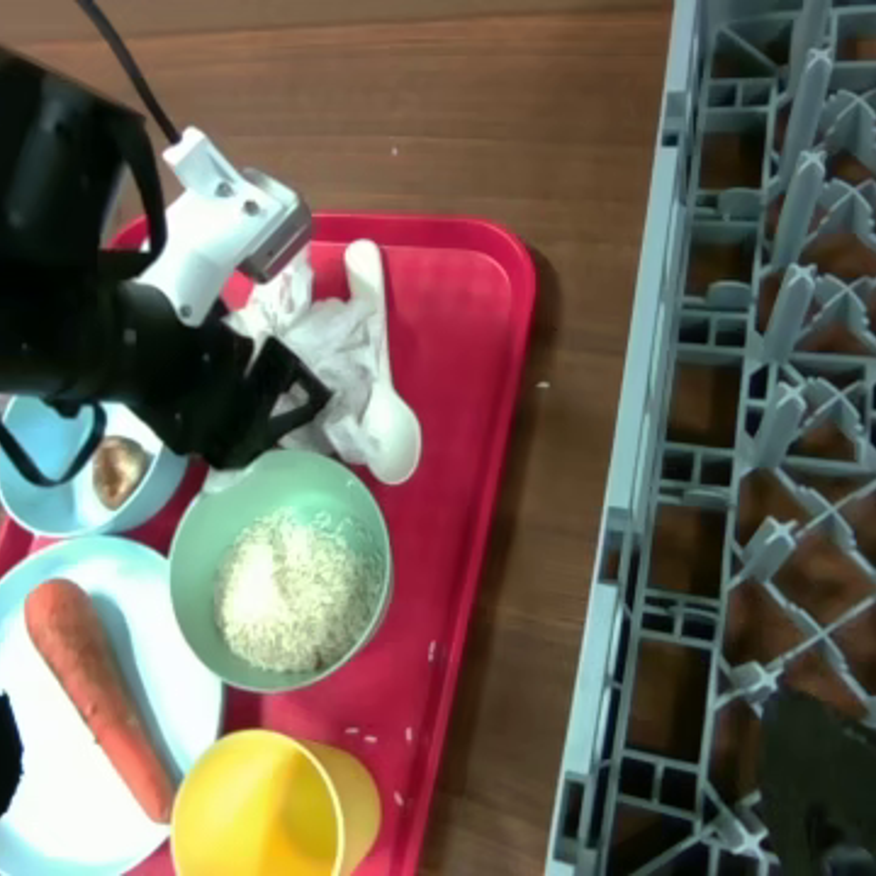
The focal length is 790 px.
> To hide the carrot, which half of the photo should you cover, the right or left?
left
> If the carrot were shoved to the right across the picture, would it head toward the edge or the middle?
the middle
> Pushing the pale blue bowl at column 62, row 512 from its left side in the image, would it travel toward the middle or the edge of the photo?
the middle
